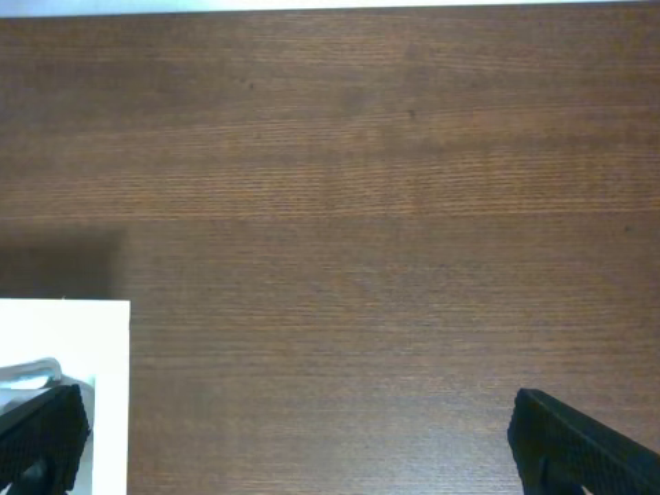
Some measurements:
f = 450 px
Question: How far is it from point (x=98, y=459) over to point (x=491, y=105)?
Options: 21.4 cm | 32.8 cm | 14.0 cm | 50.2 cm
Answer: 32.8 cm

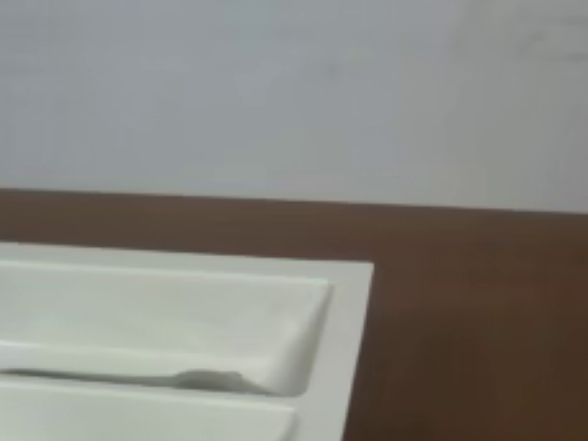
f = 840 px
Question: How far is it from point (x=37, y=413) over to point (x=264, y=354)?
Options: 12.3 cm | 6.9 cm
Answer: 12.3 cm

